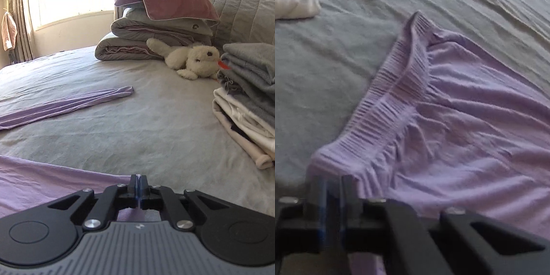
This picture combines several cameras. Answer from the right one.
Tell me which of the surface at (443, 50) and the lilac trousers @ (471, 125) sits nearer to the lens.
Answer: The lilac trousers @ (471, 125).
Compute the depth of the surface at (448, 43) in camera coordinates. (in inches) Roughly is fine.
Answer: Roughly 13 inches.
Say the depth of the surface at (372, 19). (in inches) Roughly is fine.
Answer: Roughly 13 inches.
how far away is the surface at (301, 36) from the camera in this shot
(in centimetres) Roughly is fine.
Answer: Roughly 26 centimetres.
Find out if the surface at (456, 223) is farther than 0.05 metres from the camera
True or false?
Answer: True.
